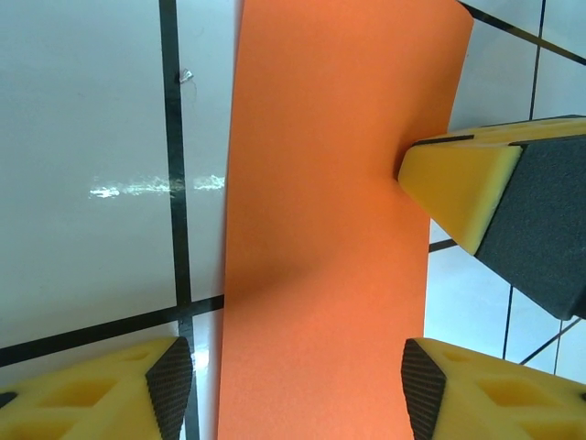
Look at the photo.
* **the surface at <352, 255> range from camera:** 12.9 cm
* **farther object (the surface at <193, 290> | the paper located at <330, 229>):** The paper located at <330, 229>
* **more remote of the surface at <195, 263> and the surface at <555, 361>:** The surface at <555, 361>
